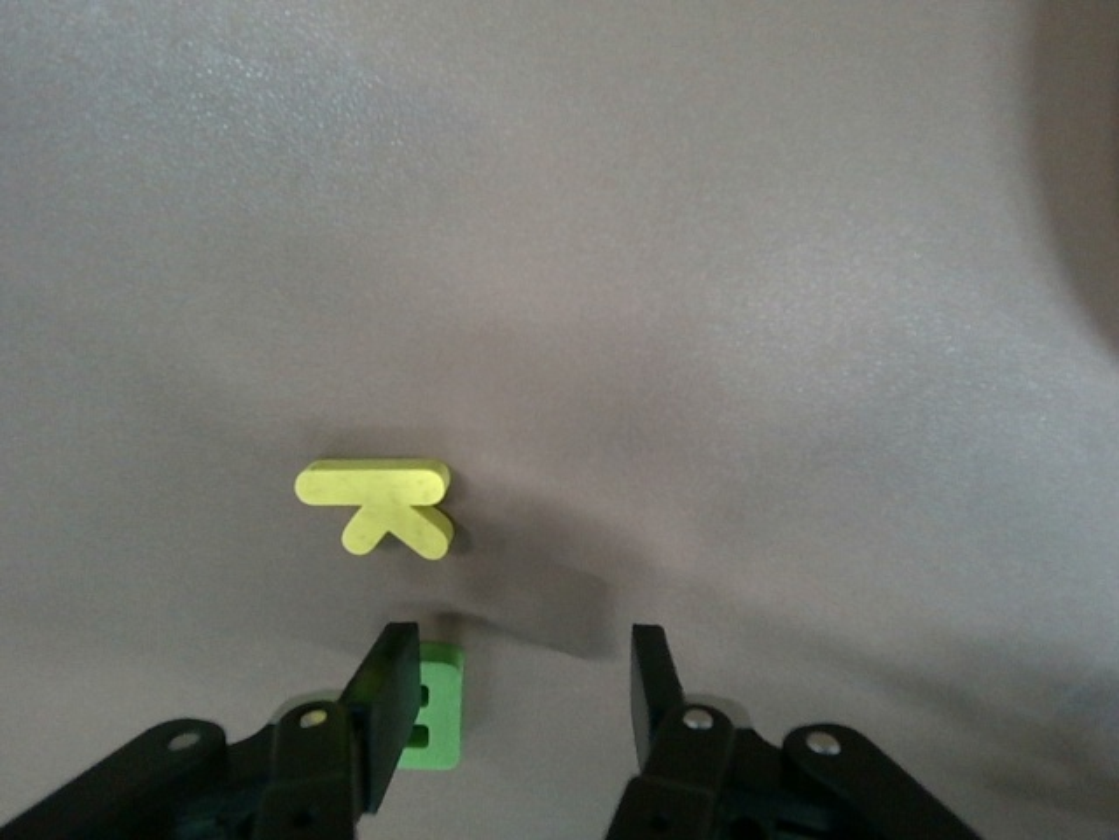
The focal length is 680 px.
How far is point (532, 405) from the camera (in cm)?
15.5
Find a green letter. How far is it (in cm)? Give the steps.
Location: (430, 704)
Endpoints: (429, 770), (436, 643)
Size in the image = √((436 - 429)² + (770 - 643)²) = 127 px
True size ≈ 3.3 cm
Depth = focal length · true size / size in the image = 680 · 3.3 / 127 = 17.7 cm
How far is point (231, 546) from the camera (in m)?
0.162
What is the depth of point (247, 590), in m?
0.165
